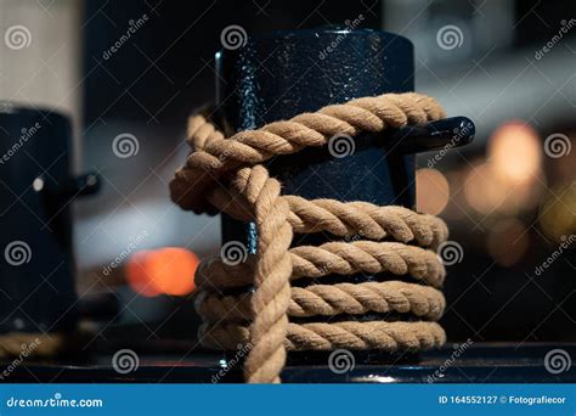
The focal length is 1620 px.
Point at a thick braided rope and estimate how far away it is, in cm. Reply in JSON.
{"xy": [280, 218], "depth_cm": 118.8}
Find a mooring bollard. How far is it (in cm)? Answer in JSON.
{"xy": [311, 89], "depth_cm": 127.5}
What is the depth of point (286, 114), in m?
1.278
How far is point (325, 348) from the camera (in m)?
1.237
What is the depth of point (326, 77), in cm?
127.3
